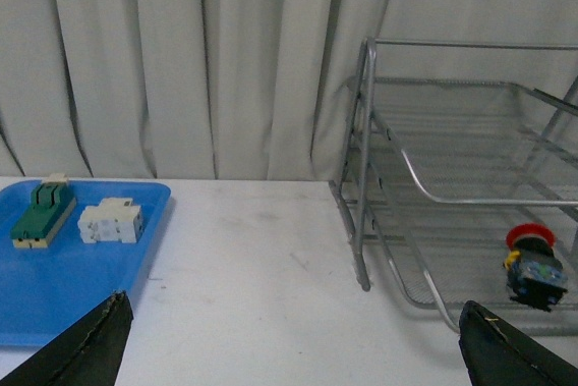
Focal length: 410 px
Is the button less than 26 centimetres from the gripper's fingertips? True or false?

False

